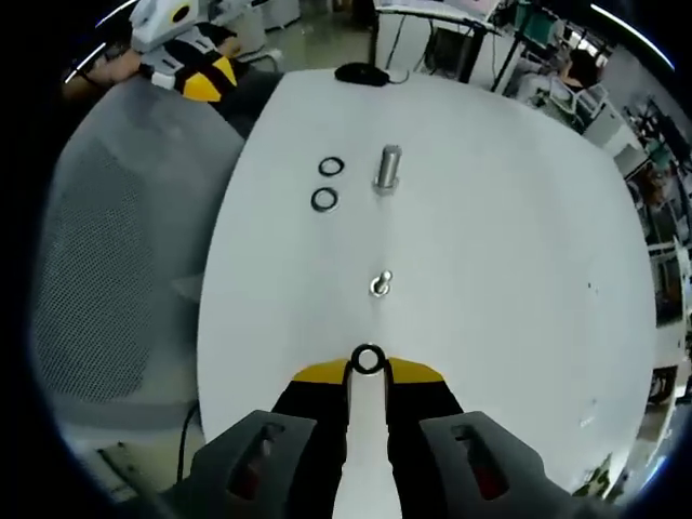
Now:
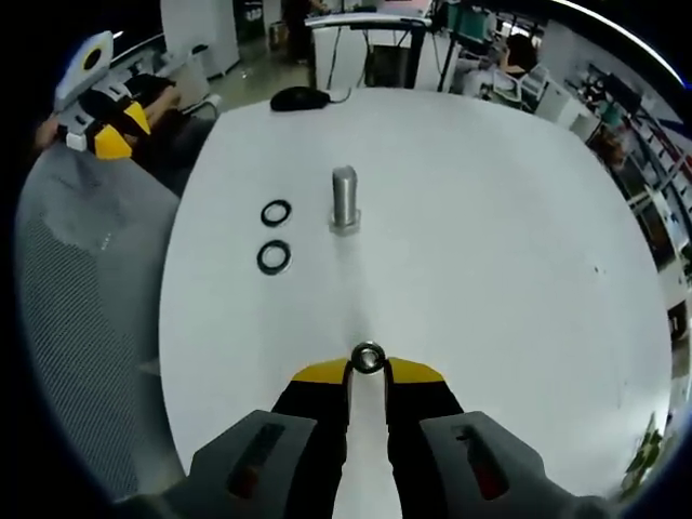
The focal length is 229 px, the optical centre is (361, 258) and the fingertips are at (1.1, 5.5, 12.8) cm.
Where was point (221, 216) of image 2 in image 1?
[283, 161]
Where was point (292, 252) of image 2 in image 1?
[339, 199]
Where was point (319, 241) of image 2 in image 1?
[362, 195]
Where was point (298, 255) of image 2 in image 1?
[344, 203]
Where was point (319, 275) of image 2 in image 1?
[358, 220]
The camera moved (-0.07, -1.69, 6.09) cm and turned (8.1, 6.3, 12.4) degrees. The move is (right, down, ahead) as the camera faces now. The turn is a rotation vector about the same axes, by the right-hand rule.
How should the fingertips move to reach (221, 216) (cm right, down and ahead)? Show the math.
Match in image 1: (283, 161)
Lens distortion: too large to triangulate
Depth ≈ 22.6 cm
Right of the camera ≈ -16.2 cm
Down from the camera ≈ -4.8 cm
From the fingertips = (right, down, depth) − fingertips = (-16.2, -4.8, 22.6) − (1.1, 5.5, 12.8) = (-17.3, -10.3, 9.8) cm
Is that point where the fingertips would close? no
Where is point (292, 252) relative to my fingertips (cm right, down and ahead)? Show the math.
Match in image 1: (339, 199)
Lens distortion: too large to triangulate
Depth ≈ 21.0 cm
Right of the camera ≈ -6.5 cm
Down from the camera ≈ -0.6 cm
From the fingertips = (right, down, depth) − fingertips = (-6.5, -0.6, 21.0) − (1.1, 5.5, 12.8) = (-7.6, -6.1, 8.2) cm
Is that point where the fingertips would close? no
